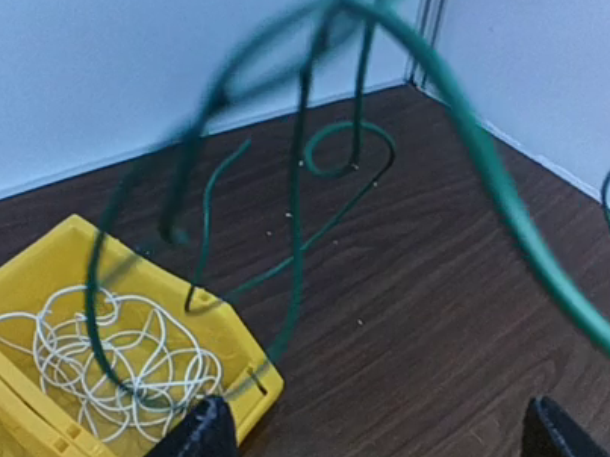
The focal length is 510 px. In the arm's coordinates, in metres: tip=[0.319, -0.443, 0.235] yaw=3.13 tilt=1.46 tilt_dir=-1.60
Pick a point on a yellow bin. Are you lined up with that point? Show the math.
Yellow bin: at (52, 267)
Where the gripper would land, going straight down: below the image
Gap right in the image ≈ -0.195 m
Gap up in the image ≈ 0.160 m
Image right, in the arm's axes = (cos(yaw), sin(yaw)) = (cos(3.13), sin(3.13)) = (-1.000, 0.012)
Image up, in the arm's axes = (-sin(yaw), cos(yaw)) = (-0.012, -1.000)
Move = gap right * image right + gap up * image up = -0.195 * (-1.000, 0.012) + 0.160 * (-0.012, -1.000) = (0.193, -0.162) m
Target = tip + move = (0.319, -0.443) + (0.193, -0.162) = (0.512, -0.605) m
Distance to move = sqrt(0.193^2 + (-0.162)^2) = 0.252 m
Lined up (within 0.02 m)? 0.252 >= 0.02, so no
